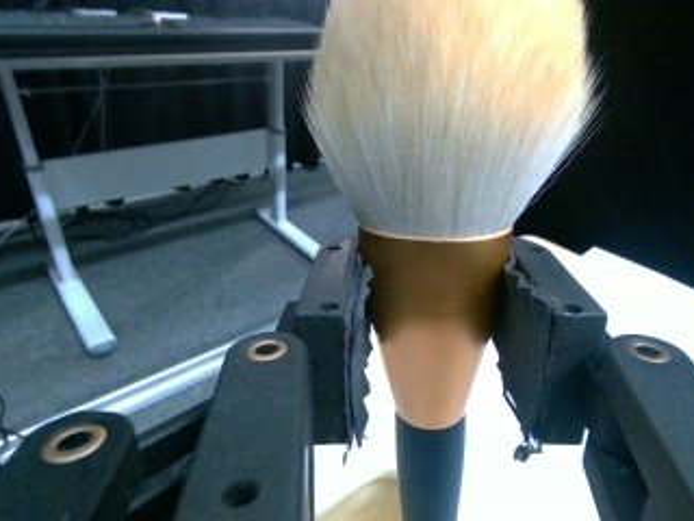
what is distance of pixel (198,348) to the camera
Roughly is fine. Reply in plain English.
I'd estimate 134 centimeters.

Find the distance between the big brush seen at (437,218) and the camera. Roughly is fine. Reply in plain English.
About 8 centimeters.

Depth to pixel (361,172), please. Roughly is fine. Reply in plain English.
That's 9 centimeters.

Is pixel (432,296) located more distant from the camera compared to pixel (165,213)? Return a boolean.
False

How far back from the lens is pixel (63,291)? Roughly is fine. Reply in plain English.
Looks like 146 centimeters.

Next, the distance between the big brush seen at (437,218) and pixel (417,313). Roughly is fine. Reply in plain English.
Just about 2 centimeters.

